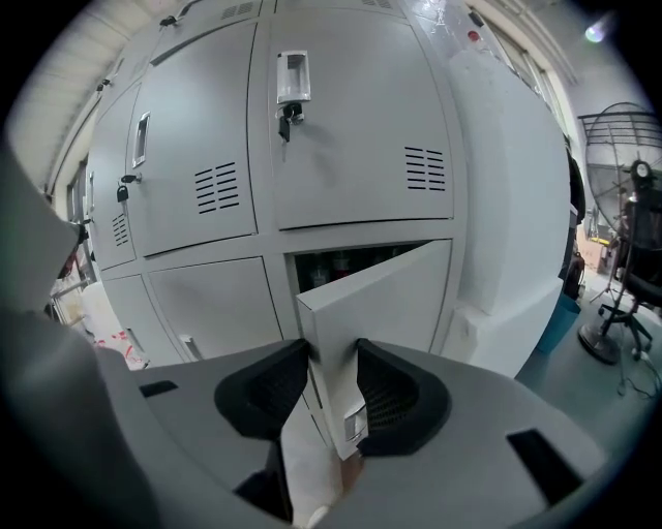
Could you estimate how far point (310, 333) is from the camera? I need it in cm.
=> 9.2cm
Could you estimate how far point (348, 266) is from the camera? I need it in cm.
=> 50.3cm
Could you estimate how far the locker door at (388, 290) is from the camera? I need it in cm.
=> 11.3cm
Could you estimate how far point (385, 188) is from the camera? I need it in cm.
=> 18.5cm
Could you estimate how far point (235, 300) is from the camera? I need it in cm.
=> 22.1cm
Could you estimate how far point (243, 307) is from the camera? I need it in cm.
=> 22.6cm
